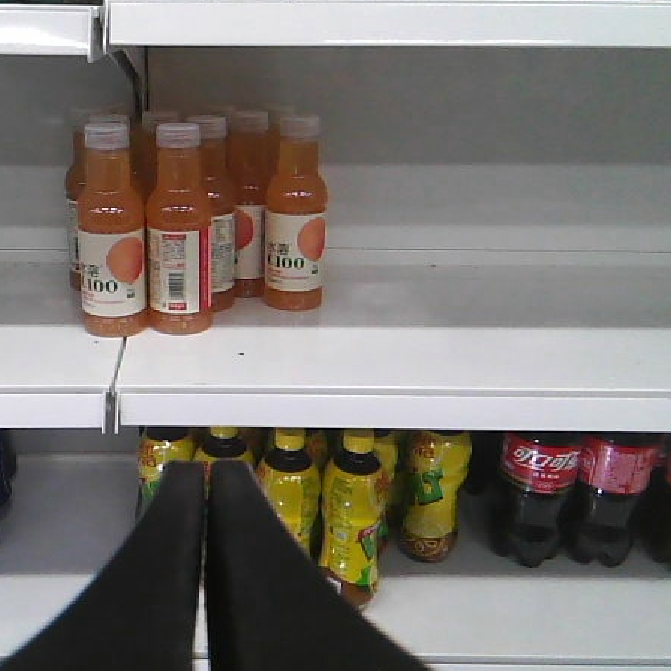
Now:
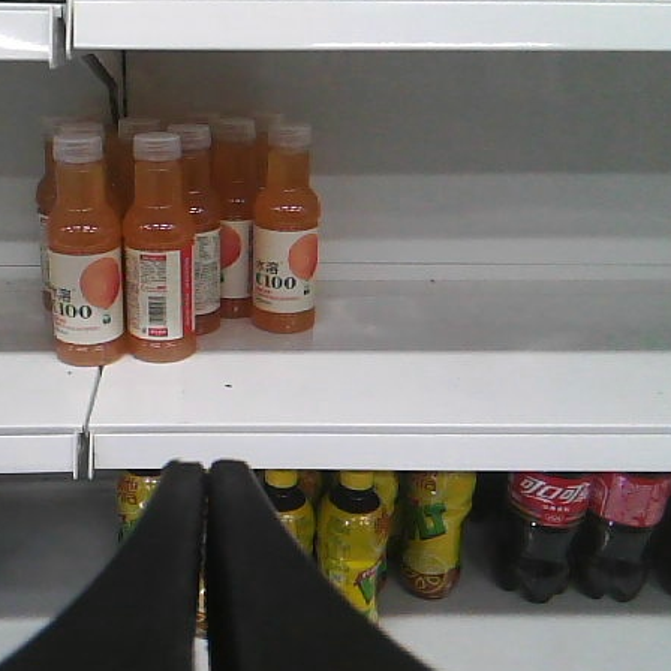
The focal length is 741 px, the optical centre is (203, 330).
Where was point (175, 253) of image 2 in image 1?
[194, 233]
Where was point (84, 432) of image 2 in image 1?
[111, 392]
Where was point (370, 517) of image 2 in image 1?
[371, 478]
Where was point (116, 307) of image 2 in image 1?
[139, 283]
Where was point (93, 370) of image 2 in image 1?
[118, 340]
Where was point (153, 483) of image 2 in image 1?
[171, 447]
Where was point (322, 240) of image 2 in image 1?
[329, 226]
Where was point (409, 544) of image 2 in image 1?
[409, 510]
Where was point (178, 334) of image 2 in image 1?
[196, 308]
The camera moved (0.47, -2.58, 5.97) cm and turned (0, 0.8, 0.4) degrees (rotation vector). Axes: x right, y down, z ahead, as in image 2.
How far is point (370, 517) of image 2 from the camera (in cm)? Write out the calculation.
In image 1: (371, 478)
Lens distortion: small
With the camera's turn undone = (371, 478) rotated by (0, -0.8, -0.4) degrees = (361, 476)
Disparity in y = 476 - 517 = -41 px
Pixels from centre = 476 - 330 = 146 px
Depth = (focal length * move down - pixels from centre * move ahead) / disparity = (741 * (-2.58) - 146 * 5.97) / (-41) = (-1911.78 - 871.62) / (-41) = -2783.4 / (-41) = 67.9 cm
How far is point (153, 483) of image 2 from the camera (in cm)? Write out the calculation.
In image 1: (171, 447)
Lens distortion: small
With the camera's turn undone = (171, 447) rotated by (0, -0.8, -0.4) degrees = (161, 447)
Disparity in y = 447 - 483 = -36 px
Pixels from centre = 447 - 330 = 117 px
Depth = (focal length * move down - pixels from centre * move ahead) / disparity = (741 * (-2.58) - 117 * 5.97) / (-36) = (-1911.78 - 698.49) / (-36) = -2610.27 / (-36) = 72.5 cm
